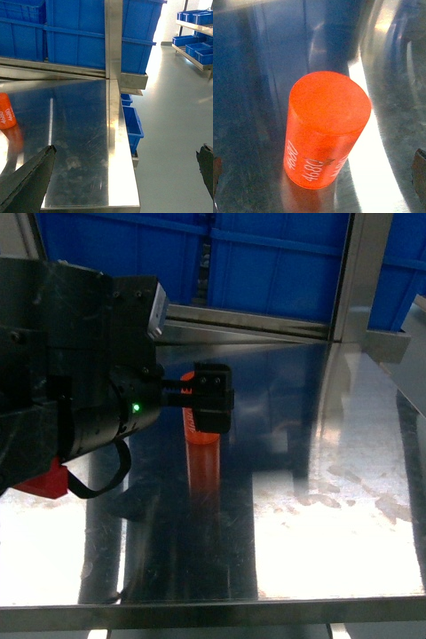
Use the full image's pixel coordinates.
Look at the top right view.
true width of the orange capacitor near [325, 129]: 4.2cm
